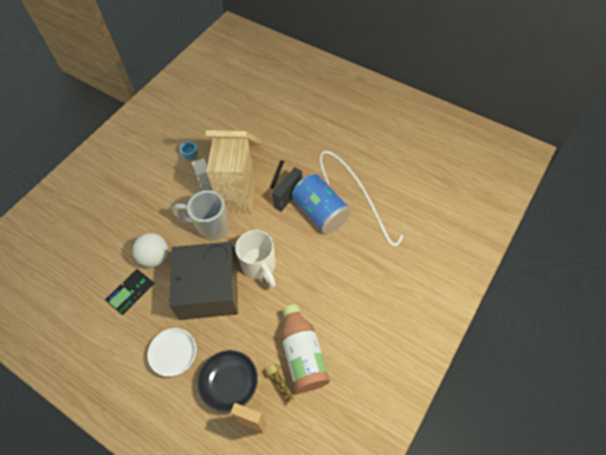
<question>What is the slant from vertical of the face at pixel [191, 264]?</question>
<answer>90°</answer>
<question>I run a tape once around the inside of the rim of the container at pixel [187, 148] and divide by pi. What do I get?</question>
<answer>3.1cm</answer>
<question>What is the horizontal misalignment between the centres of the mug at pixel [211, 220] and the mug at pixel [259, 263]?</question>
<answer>12.8cm</answer>
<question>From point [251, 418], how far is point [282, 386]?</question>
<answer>11.2cm</answer>
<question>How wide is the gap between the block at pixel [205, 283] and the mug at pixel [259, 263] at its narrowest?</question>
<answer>0.8cm</answer>
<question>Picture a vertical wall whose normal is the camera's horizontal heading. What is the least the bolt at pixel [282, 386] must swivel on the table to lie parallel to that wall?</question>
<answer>58°</answer>
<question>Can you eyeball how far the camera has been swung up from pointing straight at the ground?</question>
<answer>30°</answer>
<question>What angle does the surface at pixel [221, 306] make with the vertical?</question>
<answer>1°</answer>
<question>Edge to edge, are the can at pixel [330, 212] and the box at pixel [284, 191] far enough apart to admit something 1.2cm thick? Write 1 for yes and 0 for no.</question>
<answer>0</answer>
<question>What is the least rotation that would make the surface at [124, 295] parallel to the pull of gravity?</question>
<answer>90°</answer>
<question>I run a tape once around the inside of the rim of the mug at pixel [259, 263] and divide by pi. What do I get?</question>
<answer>6.8cm</answer>
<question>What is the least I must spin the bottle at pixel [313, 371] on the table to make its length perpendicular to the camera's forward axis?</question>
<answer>74°</answer>
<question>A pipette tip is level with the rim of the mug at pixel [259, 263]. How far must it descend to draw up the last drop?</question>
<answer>7.1cm</answer>
